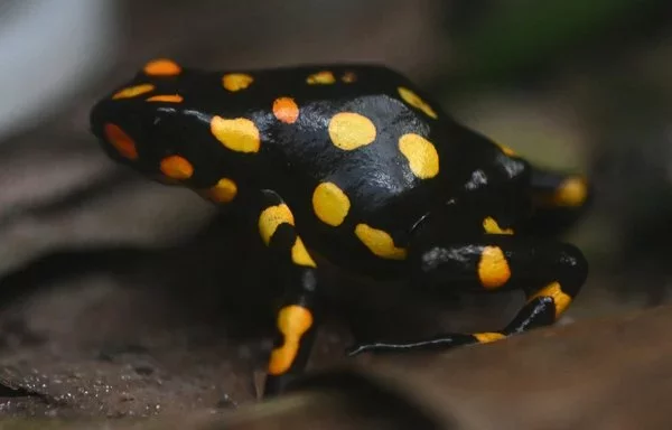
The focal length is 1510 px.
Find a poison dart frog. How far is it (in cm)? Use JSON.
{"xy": [353, 187], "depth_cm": 9.3}
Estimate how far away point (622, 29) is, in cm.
12.3
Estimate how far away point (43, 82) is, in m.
0.115
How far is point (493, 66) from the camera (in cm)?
12.0
